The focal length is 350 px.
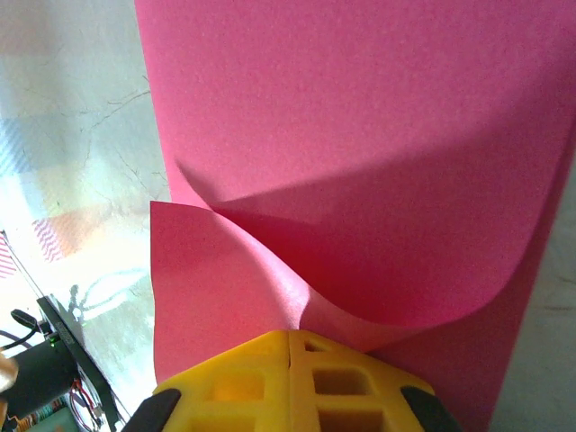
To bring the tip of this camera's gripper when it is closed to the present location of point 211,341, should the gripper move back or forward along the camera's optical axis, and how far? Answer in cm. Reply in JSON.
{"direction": "forward", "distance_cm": 1.8}

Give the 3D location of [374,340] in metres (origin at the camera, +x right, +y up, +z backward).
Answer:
(0.018, -0.025, -0.071)

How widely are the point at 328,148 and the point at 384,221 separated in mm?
17

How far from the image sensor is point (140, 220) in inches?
5.56

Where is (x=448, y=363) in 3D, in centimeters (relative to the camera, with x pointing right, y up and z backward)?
(2.9, -2.6, -6.2)

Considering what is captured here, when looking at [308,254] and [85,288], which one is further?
[85,288]

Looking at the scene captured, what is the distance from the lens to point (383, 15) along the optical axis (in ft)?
0.17

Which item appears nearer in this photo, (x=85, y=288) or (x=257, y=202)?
(x=257, y=202)

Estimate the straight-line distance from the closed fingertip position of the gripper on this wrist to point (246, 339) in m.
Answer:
0.01

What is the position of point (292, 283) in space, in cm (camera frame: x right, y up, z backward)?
(0.2, -1.5, -8.2)

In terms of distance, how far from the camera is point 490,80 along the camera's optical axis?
0.148ft

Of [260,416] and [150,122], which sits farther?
[150,122]

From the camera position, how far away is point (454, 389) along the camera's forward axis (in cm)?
6.3

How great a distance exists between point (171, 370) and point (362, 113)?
0.389 ft

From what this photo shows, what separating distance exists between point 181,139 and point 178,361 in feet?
0.26

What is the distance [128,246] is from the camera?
0.530 feet

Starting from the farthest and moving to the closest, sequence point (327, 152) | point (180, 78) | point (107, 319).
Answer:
point (107, 319) → point (180, 78) → point (327, 152)

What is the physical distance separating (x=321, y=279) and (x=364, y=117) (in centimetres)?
3.5

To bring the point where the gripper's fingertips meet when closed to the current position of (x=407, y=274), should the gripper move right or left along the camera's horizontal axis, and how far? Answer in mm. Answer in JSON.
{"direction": "right", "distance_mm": 20}

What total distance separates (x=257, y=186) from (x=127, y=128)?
0.07 metres

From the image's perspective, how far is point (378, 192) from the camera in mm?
61

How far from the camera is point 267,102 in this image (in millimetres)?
73

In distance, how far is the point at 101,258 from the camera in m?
0.20

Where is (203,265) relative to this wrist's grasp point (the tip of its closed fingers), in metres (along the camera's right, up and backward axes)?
(-0.025, 0.021, -0.010)

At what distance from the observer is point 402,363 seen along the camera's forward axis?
0.07 metres

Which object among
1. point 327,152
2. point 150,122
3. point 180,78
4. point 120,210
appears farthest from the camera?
point 120,210
